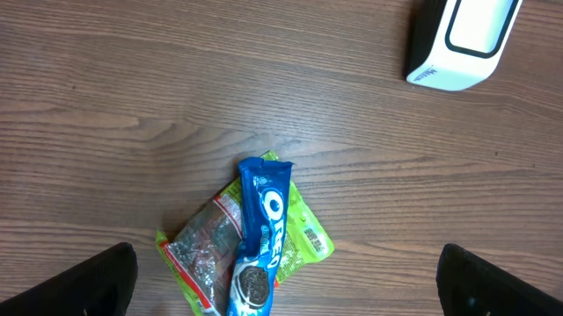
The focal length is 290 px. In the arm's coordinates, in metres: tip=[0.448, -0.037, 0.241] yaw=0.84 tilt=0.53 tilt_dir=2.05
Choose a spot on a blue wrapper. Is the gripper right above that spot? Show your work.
Blue wrapper: at (265, 175)
Where the gripper would land: (242, 198)
Offset right in the picture: about 0.021 m
Offset up in the picture: about 0.024 m
Picture right, in the arm's axes = (cos(yaw), sin(yaw)) = (cos(0.84), sin(0.84)) = (0.667, 0.745)
Picture up, in the arm's axes = (-sin(yaw), cos(yaw)) = (-0.745, 0.667)
Move = offset right * picture right + offset up * picture up = 0.021 * (0.667, 0.745) + 0.024 * (-0.745, 0.667) = (-0.004, 0.032) m
Target = tip + move = (0.448, -0.037) + (-0.004, 0.032) = (0.444, -0.005) m
Distance to move = sqrt((-0.004)^2 + 0.032^2) = 0.032 m
Lined up (within 0.02 m)? 0.032 >= 0.02, so no
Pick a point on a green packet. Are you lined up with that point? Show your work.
Green packet: at (200, 254)
Where the gripper would land: (242, 198)
Offset right in the picture: about -0.042 m
Offset up in the picture: about -0.058 m
Picture right, in the arm's axes = (cos(yaw), sin(yaw)) = (cos(0.84), sin(0.84)) = (0.667, 0.745)
Picture up, in the arm's axes = (-sin(yaw), cos(yaw)) = (-0.745, 0.667)
Move = offset right * picture right + offset up * picture up = -0.042 * (0.667, 0.745) + (-0.058) * (-0.745, 0.667) = (0.015, -0.070) m
Target = tip + move = (0.448, -0.037) + (0.015, -0.070) = (0.463, -0.107) m
Distance to move = sqrt(0.015^2 + (-0.070)^2) = 0.072 m
Lined up (within 0.02 m)? 0.072 >= 0.02, so no
